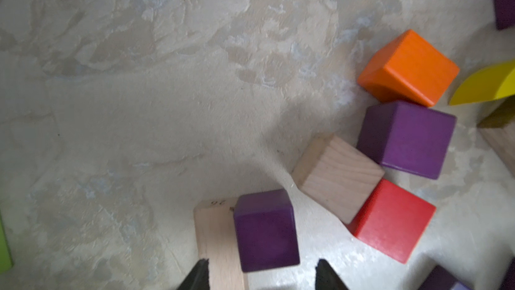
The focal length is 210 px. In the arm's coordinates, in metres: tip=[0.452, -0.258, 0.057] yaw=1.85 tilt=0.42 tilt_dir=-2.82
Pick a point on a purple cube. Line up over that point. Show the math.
Purple cube: pixel (406, 133)
Where the gripper would land: (263, 261)
Gap right in the picture ≈ 0.064 m
Gap up in the picture ≈ 0.057 m
Picture right, in the arm's axes = (cos(yaw), sin(yaw)) = (cos(1.85), sin(1.85)) = (-0.276, 0.961)
Picture up, in the arm's axes = (-sin(yaw), cos(yaw)) = (-0.961, -0.276)
Move = gap right * picture right + gap up * picture up = 0.064 * (-0.276, 0.961) + 0.057 * (-0.961, -0.276) = (-0.072, 0.046) m
Goal = tip + move = (0.452, -0.258) + (-0.072, 0.046) = (0.380, -0.212) m
Distance to move = sqrt((-0.072)^2 + 0.046^2) = 0.085 m
Lined up already (within 0.02 m)? 0.085 >= 0.02, so no
